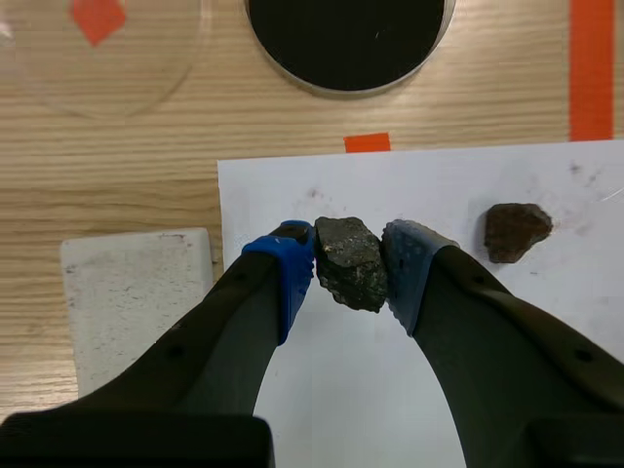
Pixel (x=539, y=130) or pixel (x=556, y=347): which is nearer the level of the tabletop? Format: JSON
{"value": "pixel (x=539, y=130)"}
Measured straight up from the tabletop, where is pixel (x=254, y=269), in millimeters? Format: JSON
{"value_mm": 65}
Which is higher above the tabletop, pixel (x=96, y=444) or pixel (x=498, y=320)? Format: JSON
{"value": "pixel (x=96, y=444)"}
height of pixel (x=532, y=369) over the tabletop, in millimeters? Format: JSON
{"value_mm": 100}
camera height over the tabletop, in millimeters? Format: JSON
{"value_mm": 174}
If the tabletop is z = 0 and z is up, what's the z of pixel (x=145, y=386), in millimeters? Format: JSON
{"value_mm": 107}
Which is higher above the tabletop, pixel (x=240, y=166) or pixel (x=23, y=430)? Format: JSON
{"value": "pixel (x=23, y=430)"}
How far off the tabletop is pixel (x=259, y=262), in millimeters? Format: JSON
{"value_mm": 61}
